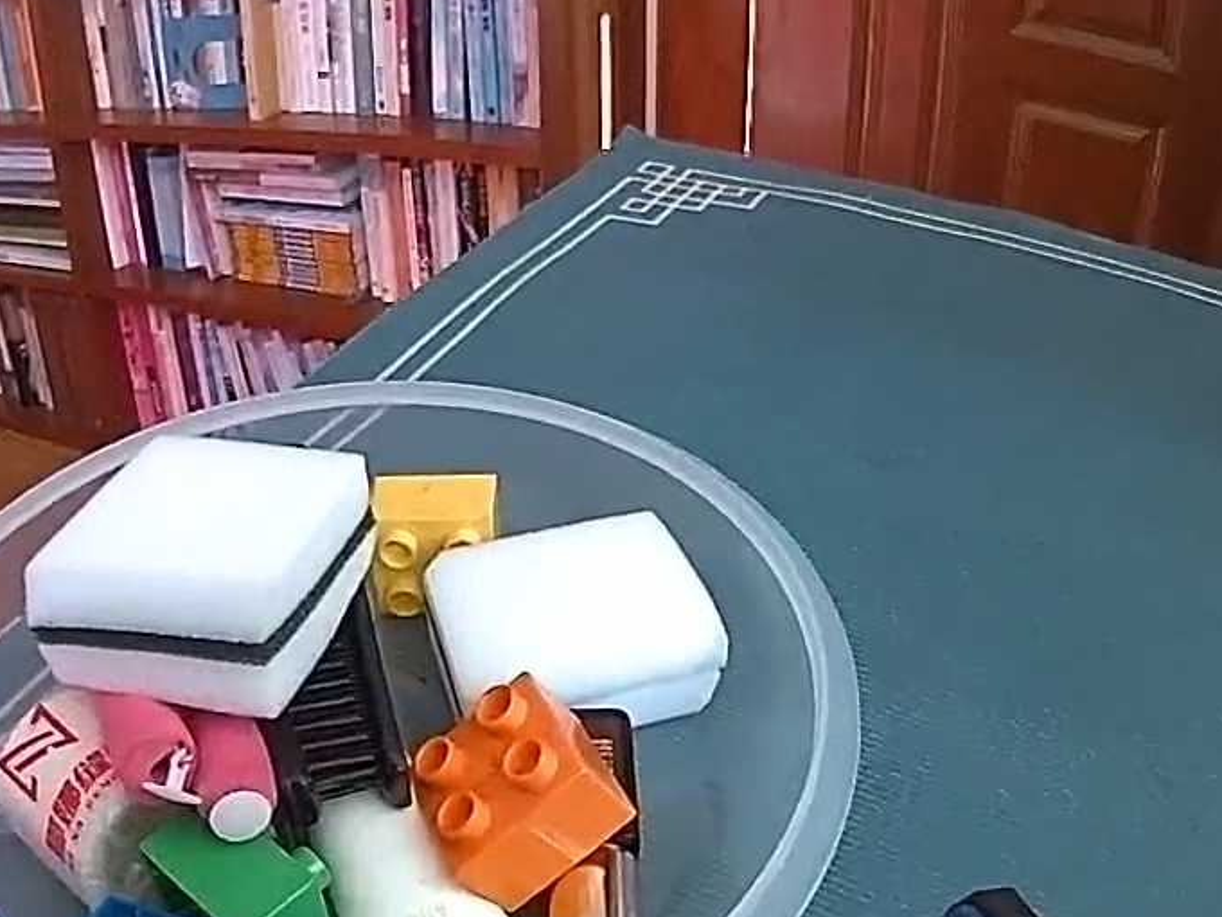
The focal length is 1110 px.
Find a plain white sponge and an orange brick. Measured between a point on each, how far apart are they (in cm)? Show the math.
Plain white sponge: pixel (575, 623), depth ≈ 23.9 cm
Orange brick: pixel (531, 793), depth ≈ 19.5 cm
Difference across the image ≈ 3.1 cm
Depth difference = 23.9 - 19.5 = 4.4 cm
Straight-line distance = √(difference across the image² + depth difference²) = √(3.1² + 4.4²) = 5.4 cm
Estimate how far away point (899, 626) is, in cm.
27.3
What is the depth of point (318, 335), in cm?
142.9
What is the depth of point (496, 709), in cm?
20.8
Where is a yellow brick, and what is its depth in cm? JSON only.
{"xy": [432, 515], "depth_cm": 26.9}
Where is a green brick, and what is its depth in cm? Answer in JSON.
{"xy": [243, 901], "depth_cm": 18.5}
